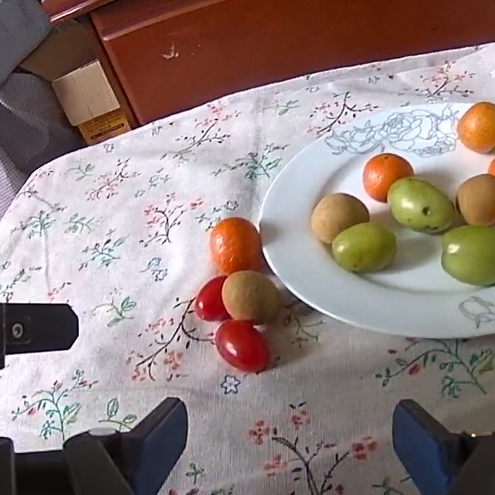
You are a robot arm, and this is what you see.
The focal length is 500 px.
Prompt: Suppose the green fruit near x=477, y=254 stays put and the brown fruit near x=251, y=296 gets nudged away from it. Seen from the camera, does the brown fruit near x=251, y=296 slide right or left?
Response: Left

Prompt: Would the plate near x=411, y=299 sit on the left once the photo is rotated through 180 degrees?
Response: Yes

Prompt: I want a half-size crop that excludes the green fruit near x=477, y=254. Which half do I discard, left or right?
Response: Right

Prompt: Is the claim 'the plate near x=411, y=299 is not on the left side of the photo' correct?
Response: Yes

